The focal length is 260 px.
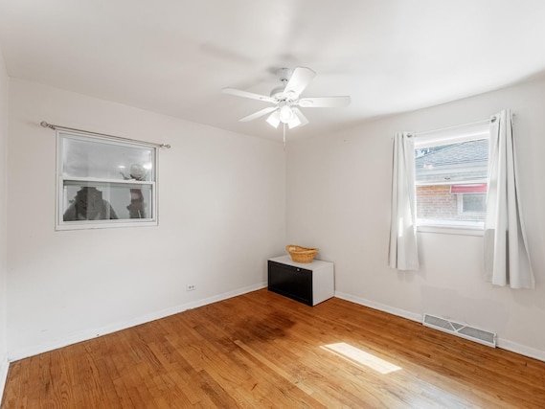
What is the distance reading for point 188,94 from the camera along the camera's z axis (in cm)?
262

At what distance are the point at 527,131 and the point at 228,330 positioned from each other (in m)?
3.47

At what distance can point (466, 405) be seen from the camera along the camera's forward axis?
1.70m

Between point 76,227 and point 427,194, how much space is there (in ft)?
12.4

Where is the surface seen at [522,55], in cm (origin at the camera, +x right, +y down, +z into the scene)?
(184, -110, 182)

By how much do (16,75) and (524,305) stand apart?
16.0 ft

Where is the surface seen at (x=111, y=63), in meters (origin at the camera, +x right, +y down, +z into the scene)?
(-1.27, -1.11, 2.10)

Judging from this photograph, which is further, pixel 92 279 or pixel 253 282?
pixel 253 282

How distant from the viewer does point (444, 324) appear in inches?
106

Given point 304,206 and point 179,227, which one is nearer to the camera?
point 179,227

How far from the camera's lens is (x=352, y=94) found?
2539 mm

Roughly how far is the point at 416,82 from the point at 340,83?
685 mm

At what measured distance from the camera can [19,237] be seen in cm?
237

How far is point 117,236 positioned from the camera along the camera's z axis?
2894 mm

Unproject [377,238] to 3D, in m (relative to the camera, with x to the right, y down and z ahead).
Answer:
(1.38, 0.45, 3.31)

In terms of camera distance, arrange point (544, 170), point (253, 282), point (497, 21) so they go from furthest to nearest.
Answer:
point (253, 282) > point (544, 170) > point (497, 21)

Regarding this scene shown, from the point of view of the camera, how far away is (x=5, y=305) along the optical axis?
2.27 metres

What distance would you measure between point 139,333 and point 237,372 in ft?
4.24

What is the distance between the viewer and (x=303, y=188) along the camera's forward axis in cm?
428

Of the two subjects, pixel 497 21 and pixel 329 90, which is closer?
pixel 497 21

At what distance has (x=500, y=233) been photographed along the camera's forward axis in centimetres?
226

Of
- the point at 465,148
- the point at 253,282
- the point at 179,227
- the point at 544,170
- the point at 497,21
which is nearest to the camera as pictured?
the point at 497,21

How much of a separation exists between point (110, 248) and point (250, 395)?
2062 millimetres
